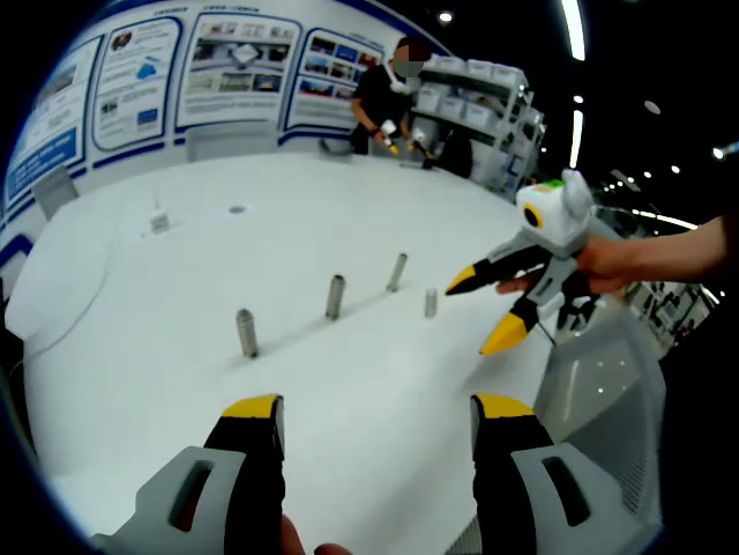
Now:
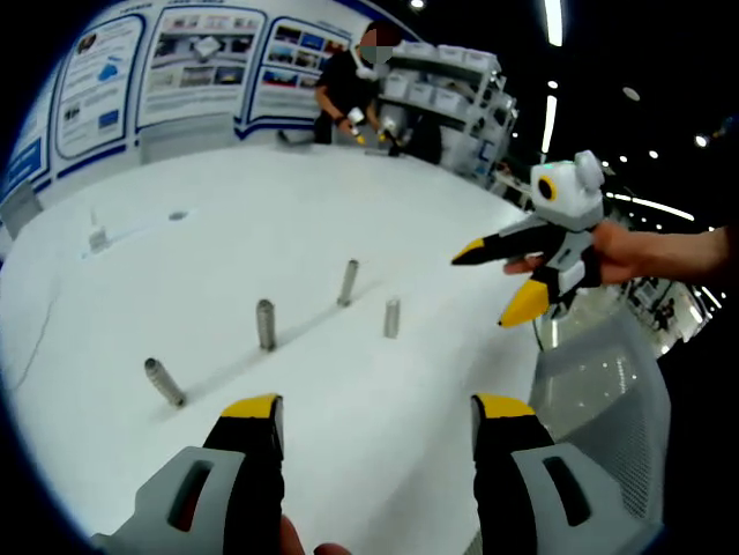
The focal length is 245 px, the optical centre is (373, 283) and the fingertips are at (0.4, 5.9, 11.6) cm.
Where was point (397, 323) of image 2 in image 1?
[435, 309]
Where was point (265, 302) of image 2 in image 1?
[337, 277]
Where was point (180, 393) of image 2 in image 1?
[255, 347]
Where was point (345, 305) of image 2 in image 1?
[393, 291]
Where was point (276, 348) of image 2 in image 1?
[338, 318]
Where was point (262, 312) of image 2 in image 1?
[336, 284]
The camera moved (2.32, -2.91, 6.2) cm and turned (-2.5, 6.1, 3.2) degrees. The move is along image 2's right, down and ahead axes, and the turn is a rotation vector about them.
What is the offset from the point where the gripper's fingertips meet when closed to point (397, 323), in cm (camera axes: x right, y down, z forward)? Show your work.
Match in image 1: (435, 309)
Lens distortion: small
Corrected for the turn = (435, 309) rotated by (2.5, -6.1, -3.2) degrees = (409, 295)
Shift in y = 295 − 323 = -28 px
Pixels from centre = 295 − 283 = 12 px
Depth = (focal length × move down − pixels from centre × move ahead) ÷ shift = (245 × (-2.91) − 12 × 6.2) ÷ (-28) = (-712.95 − 74.4) ÷ (-28) = -787.35 ÷ (-28) = 28.1 cm
Right of the camera = (x − centre x) × depth ÷ focal length = (397 − 373) × 28.1 ÷ 245 = 2.8 cm
Down from the camera = (y − centre y) × depth ÷ focal length = (323 − 283) × 28.1 ÷ 245 = 4.6 cm
Offset = (right, down, depth) − fingertips = (2.8, 4.6, 28.1) − (0.4, 5.9, 11.6) = (2.4, -1.3, 16.5) cm
If I closed now, would that point be between the fingertips? no
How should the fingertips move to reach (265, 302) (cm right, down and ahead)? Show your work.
Match in image 1: (337, 277)
Lens distortion: too large to triangulate
Estimated depth ≈ 18.2 cm
Right of the camera ≈ -8.6 cm
Down from the camera ≈ 1.5 cm
Offset = (right, down, depth) − fingertips = (-8.6, 1.5, 18.2) − (0.4, 5.9, 11.6) = (-9.0, -4.4, 6.6) cm
If I closed now, would that point be between the fingertips? no
